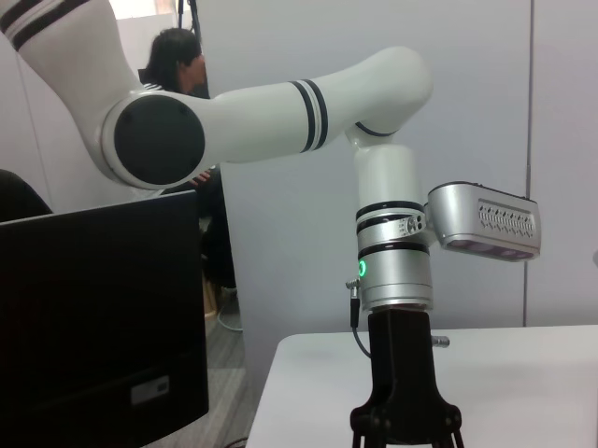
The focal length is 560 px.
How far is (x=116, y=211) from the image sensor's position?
602mm

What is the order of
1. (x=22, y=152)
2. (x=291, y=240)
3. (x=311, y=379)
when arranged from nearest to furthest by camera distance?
1. (x=311, y=379)
2. (x=291, y=240)
3. (x=22, y=152)

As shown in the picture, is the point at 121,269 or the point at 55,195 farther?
the point at 55,195

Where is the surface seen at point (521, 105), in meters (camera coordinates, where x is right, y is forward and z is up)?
(0.253, 0.667, 0.143)

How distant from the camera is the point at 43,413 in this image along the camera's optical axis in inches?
25.48

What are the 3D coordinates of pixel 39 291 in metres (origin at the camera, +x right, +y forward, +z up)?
(-0.273, 0.587, -0.067)

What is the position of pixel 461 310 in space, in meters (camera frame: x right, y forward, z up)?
(0.209, 0.765, -0.112)

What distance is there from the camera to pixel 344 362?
687 mm

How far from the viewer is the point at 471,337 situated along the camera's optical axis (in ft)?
2.34

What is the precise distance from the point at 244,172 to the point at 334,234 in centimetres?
14.4

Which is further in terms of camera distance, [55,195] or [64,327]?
[55,195]

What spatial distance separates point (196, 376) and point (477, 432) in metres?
0.38

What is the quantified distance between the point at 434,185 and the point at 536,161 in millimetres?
123

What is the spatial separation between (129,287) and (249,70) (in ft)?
0.96

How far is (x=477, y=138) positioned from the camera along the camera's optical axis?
68.6 cm

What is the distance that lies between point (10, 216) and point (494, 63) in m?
1.01

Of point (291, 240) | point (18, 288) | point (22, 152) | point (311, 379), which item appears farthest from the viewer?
point (22, 152)

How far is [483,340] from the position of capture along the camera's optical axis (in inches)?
27.71

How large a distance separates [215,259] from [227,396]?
674mm

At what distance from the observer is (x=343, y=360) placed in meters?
0.69

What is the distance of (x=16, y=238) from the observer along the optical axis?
55.5 cm

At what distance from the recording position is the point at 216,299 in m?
2.66

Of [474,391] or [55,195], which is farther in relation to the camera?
[55,195]
